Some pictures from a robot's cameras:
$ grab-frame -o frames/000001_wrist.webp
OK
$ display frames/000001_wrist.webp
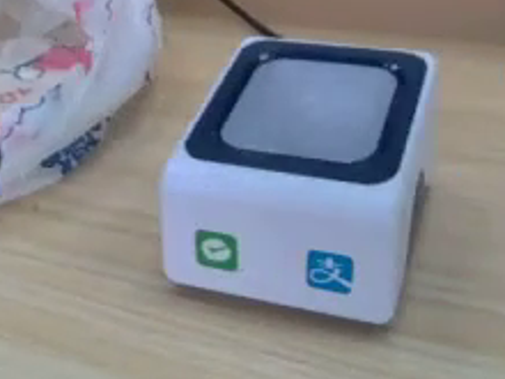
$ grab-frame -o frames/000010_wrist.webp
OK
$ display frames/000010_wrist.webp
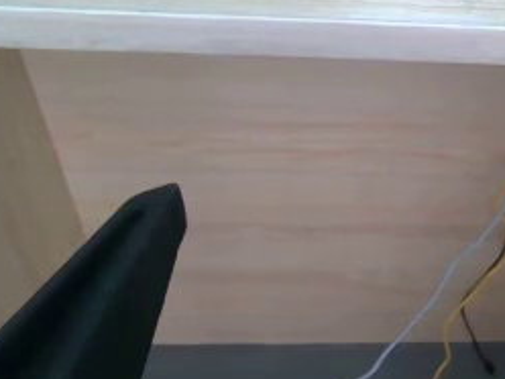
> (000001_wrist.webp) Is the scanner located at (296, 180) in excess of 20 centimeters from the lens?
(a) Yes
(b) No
a
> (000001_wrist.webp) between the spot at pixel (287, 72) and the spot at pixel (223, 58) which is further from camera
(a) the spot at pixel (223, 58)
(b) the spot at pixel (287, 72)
a
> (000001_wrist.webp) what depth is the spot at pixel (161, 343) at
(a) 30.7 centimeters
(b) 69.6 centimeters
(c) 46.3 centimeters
a
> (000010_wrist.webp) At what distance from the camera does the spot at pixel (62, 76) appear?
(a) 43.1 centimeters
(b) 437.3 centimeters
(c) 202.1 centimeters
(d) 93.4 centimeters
d
